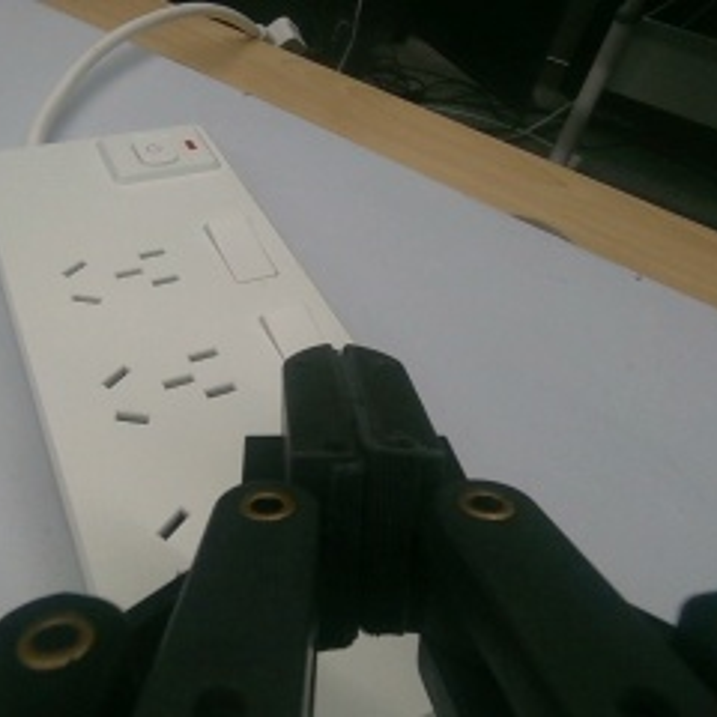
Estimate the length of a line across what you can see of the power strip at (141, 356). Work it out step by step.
Physical span ≈ 8.3 cm
Edge pixels: (34, 386), (325, 306)
Span in the image = √((325 − 34)² + (386 − 306)²) = 302 px
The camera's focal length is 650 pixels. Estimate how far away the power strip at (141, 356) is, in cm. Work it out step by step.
Depth = focal length × physical span / span in the image = 650 × 8.3 / 302 = 17.9 cm
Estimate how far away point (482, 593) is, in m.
0.057
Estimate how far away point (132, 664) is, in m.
0.057
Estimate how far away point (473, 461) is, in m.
0.188
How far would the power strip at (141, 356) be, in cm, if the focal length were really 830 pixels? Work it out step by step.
Depth = focal length × physical span / span in the image = 830 × 8.3 / 302 = 22.8 cm
